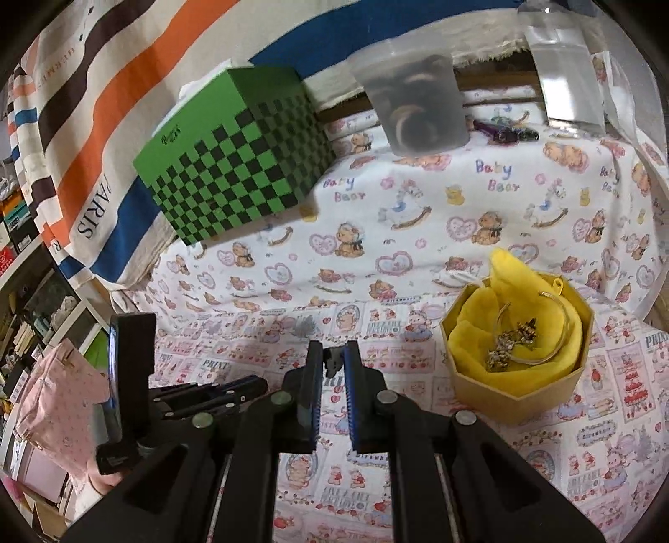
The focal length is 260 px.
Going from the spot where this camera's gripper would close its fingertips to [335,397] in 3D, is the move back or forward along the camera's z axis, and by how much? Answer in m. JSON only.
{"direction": "forward", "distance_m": 0.081}

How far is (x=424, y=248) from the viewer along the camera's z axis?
22.5cm

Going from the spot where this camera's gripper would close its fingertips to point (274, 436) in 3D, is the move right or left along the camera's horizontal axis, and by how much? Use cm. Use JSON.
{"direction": "left", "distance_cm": 1.8}

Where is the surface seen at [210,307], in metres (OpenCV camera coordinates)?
(-0.204, 0.042, 0.393)

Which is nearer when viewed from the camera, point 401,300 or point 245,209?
point 245,209

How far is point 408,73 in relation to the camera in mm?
142

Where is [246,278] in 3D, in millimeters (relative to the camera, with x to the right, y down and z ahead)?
(-111, -5, 315)

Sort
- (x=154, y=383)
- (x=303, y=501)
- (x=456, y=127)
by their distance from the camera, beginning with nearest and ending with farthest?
(x=303, y=501) → (x=456, y=127) → (x=154, y=383)

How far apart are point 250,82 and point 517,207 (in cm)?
24.0

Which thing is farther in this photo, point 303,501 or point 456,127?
point 456,127

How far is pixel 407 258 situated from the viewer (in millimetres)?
236

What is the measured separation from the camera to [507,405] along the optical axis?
0.381 ft

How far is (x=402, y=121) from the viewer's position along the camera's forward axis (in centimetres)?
17.5

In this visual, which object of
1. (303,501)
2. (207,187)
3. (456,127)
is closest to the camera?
(303,501)

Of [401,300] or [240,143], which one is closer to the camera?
[240,143]

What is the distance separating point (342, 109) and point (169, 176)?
210 mm

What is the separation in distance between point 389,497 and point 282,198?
0.799 feet

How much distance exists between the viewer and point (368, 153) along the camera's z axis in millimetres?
251

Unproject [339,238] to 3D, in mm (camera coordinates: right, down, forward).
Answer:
(6, -41, 241)

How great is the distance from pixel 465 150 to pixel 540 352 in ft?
0.549

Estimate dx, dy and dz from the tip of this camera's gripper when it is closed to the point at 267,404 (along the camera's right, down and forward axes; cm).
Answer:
(-2.2, 0.2, -5.6)

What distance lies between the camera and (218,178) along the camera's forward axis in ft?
0.656

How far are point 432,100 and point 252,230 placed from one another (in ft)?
0.710

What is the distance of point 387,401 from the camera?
0.073 metres

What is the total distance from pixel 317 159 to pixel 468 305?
200 mm

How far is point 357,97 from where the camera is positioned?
9.43 inches

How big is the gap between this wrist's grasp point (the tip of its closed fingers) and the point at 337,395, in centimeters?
10.4
